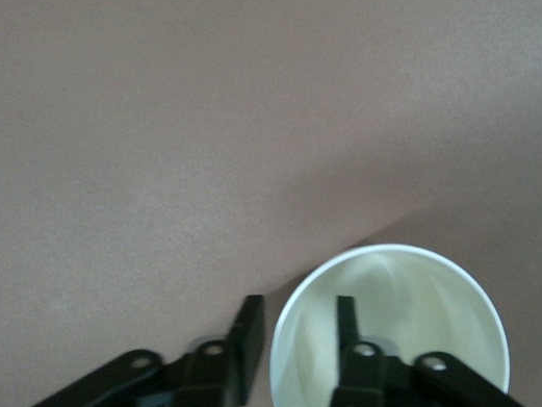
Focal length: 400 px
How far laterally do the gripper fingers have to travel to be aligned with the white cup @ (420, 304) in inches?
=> Something like 2.3 inches to the right.
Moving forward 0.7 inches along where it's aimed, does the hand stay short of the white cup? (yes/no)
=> yes
